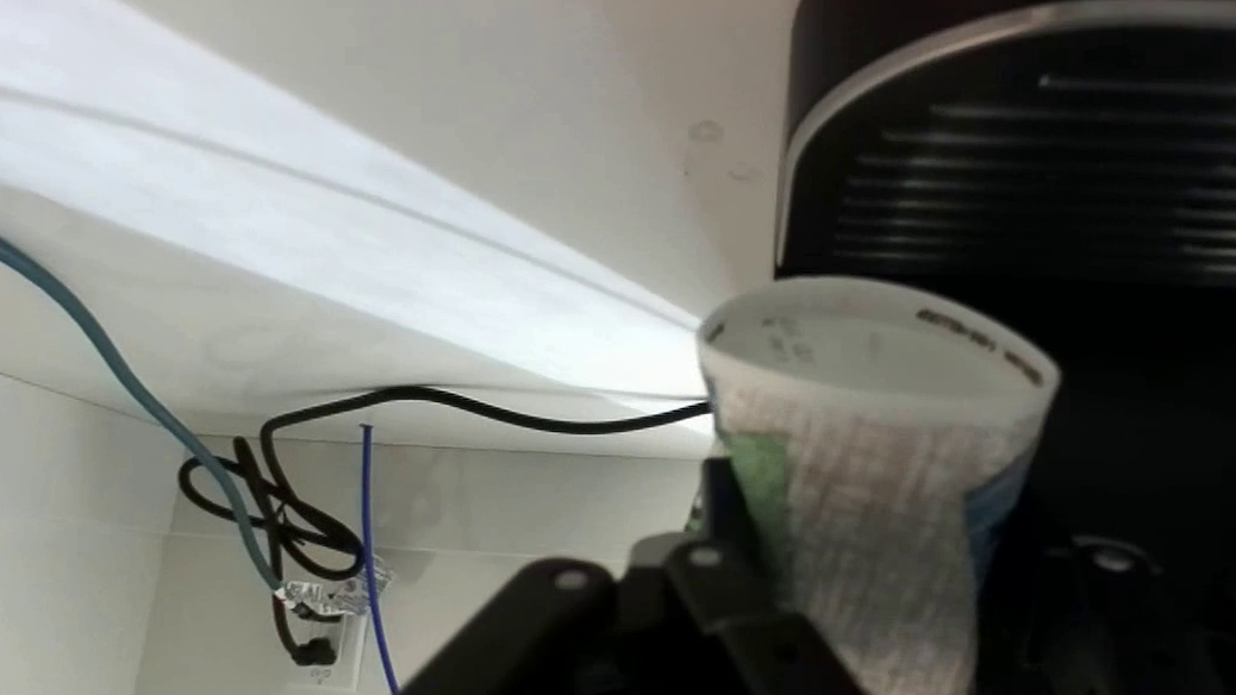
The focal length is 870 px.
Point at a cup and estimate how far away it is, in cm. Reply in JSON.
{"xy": [912, 499], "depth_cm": 14.5}
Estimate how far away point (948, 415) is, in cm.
13.9
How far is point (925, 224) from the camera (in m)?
0.231
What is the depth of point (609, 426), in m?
0.681
